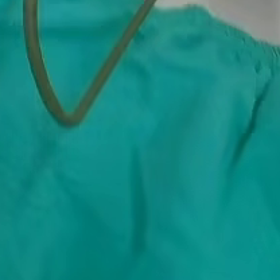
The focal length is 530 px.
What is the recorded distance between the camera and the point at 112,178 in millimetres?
234

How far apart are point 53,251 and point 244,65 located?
0.525ft

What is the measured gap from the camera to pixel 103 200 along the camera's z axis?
226 mm

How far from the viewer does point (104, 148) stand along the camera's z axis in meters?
0.242

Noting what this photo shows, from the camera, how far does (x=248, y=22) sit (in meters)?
0.377

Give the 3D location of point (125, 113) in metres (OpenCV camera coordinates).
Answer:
(-0.007, -0.013, 0.258)

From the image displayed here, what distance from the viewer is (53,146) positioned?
0.233m

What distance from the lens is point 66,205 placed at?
0.218 meters

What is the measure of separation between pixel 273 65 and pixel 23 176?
17.2 centimetres

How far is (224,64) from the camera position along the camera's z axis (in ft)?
0.983

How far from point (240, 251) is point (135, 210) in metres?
0.047

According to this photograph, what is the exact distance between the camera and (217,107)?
0.888 ft

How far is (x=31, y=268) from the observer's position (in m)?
0.197

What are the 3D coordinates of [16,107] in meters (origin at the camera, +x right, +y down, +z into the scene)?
(-0.057, -0.015, 0.240)

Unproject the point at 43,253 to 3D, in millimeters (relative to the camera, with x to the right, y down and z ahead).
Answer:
(-37, 43, 202)
